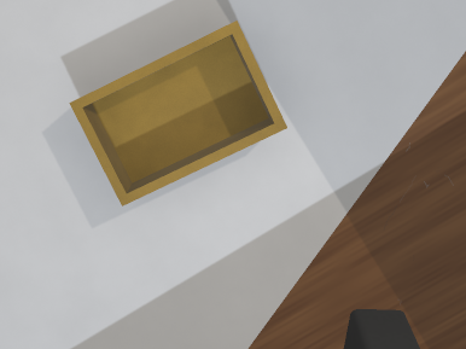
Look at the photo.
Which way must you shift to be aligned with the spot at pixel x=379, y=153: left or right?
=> Right
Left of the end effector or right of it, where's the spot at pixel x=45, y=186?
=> Left
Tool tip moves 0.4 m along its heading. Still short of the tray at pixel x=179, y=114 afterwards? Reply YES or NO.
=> NO
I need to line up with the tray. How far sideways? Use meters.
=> Right 0.005 m
